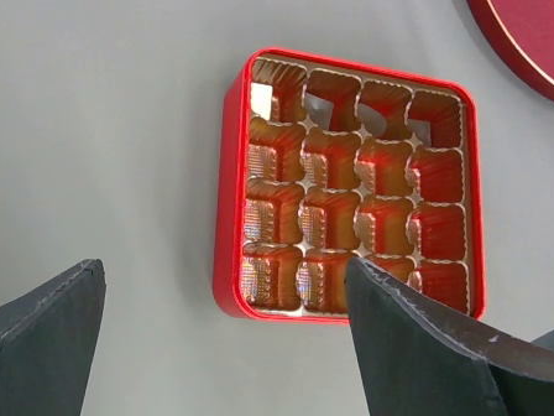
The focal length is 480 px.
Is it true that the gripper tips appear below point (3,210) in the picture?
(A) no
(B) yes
B
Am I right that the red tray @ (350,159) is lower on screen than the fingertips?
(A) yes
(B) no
B
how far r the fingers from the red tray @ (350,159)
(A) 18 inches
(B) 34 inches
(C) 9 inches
C
